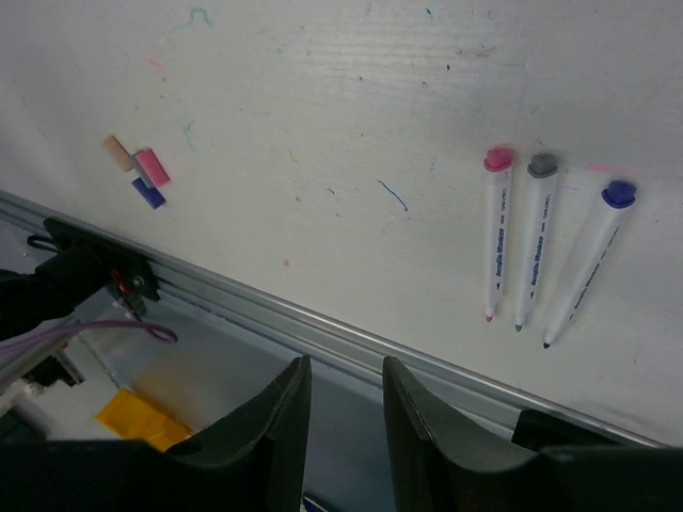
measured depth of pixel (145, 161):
0.35 m
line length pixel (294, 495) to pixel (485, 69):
0.18 m
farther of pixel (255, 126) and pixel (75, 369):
pixel (75, 369)
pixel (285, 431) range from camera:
0.09 m
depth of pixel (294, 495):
0.10 m
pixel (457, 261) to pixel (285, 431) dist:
0.19 m
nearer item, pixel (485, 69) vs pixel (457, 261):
pixel (485, 69)
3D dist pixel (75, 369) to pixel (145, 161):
1.47 m
